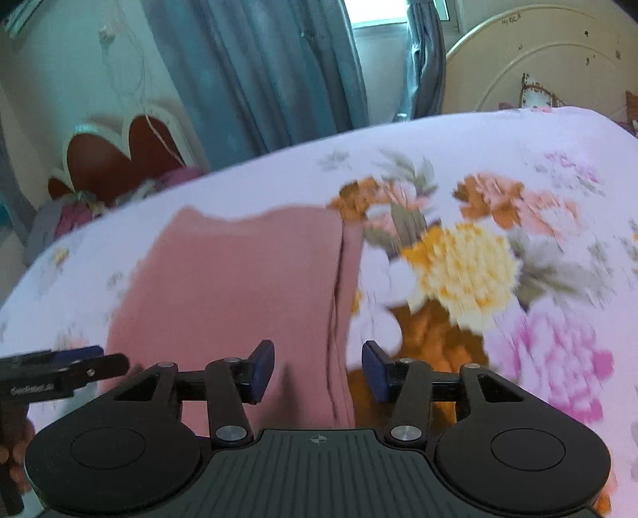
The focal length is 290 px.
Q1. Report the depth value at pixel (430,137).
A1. 42.3 cm

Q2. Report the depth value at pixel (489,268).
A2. 23.5 cm

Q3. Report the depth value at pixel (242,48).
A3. 96.3 cm

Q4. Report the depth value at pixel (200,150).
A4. 138.1 cm

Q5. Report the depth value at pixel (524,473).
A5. 3.7 cm

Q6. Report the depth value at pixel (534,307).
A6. 19.4 cm

